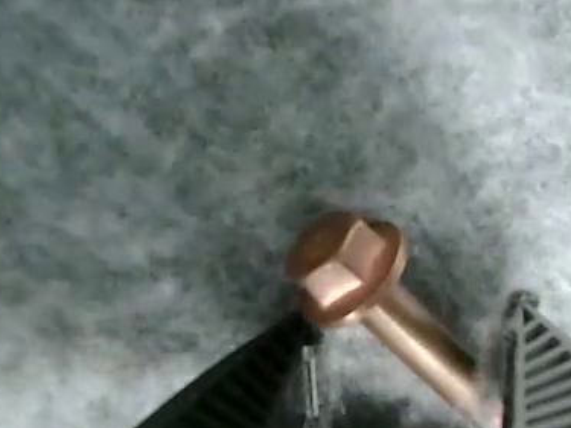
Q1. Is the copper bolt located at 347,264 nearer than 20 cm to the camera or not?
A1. yes

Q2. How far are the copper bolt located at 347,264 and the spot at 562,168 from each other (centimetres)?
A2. 4.7 cm or so.

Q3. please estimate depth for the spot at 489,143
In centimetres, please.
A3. The depth is 11.8 cm.

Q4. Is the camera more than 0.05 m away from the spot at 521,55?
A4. yes

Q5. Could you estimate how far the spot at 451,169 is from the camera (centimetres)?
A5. Around 11.7 cm.

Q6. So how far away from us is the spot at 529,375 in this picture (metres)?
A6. Somewhere near 0.101 m.

